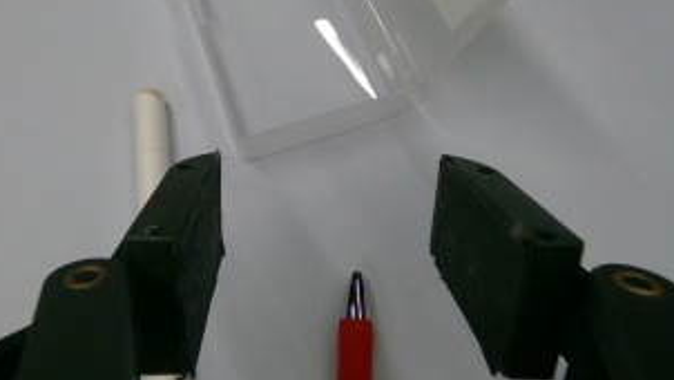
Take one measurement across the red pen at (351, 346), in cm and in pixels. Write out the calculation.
Real size: about 1.2 cm
Edges: (338, 346), (373, 346)
Apparent size = 373 - 338 = 35 px
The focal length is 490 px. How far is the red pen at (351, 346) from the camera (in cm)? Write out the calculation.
Depth = focal length * real size / apparent size = 490 * 1.2 / 35 = 16.8 cm
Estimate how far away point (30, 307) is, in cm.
17.2
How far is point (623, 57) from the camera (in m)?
0.209
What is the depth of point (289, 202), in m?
0.185
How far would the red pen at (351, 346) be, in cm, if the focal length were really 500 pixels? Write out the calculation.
Depth = focal length * real size / apparent size = 500 * 1.2 / 35 = 17.1 cm
